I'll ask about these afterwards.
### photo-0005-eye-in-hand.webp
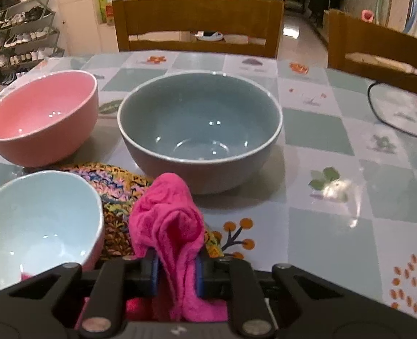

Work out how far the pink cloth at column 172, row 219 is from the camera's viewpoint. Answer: 10.9 centimeters
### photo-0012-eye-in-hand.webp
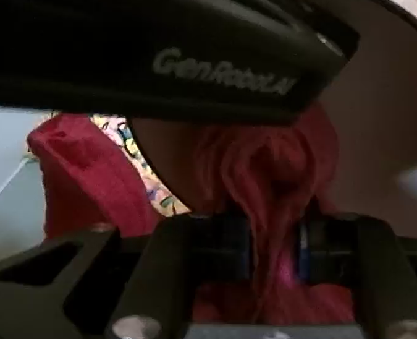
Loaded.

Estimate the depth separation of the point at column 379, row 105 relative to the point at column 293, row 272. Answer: 2.2 centimeters
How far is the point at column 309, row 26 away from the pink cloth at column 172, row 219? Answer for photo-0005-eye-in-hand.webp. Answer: 471.0 centimeters
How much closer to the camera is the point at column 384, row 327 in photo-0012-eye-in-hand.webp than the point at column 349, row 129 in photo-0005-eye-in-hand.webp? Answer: 31.1 centimeters
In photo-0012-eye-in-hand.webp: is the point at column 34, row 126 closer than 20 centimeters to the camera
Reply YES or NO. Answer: NO
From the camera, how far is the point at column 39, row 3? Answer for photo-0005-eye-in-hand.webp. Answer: 184.4 centimeters
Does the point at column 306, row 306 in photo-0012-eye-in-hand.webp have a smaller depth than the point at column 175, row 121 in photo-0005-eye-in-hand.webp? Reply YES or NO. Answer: YES
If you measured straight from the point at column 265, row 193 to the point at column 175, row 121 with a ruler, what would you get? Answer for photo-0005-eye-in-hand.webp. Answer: 13.1 centimeters
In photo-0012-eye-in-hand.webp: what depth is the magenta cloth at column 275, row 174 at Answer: 11.2 centimeters
